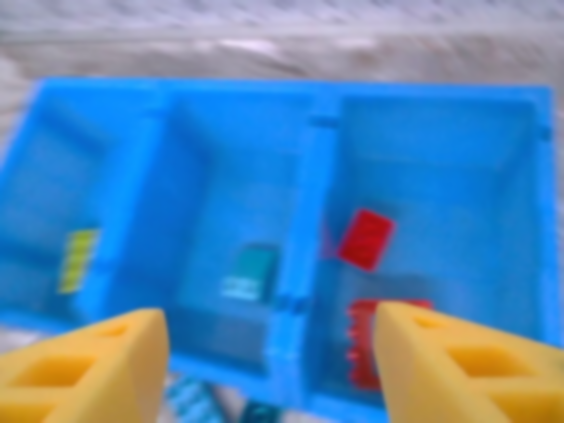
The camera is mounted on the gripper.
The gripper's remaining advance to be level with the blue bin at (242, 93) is 11.0 inches.
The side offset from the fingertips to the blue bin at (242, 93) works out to 0.7 inches to the left.
